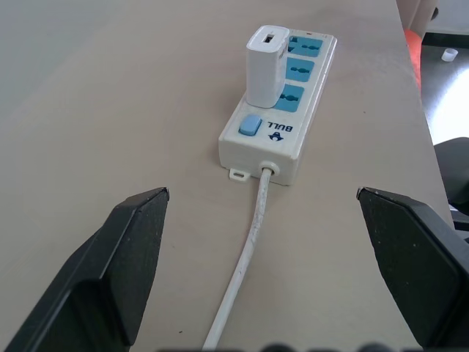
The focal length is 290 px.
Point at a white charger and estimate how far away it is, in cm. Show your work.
Pixel: (266, 58)
Edge pixels: (261, 107), (269, 25)
Size in pixels = √((269 − 261)² + (107 − 25)²) = 82 px
True size ≈ 5.6 cm
Distance from the camera = focal length × true size ÷ size in pixels = 290 × 5.6 ÷ 82 = 19.8 cm
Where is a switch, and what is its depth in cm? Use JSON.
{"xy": [250, 125], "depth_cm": 19.8}
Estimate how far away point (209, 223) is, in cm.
19.1
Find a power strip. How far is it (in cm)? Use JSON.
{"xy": [259, 138], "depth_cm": 19.5}
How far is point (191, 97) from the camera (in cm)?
26.9
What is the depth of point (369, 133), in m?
0.243
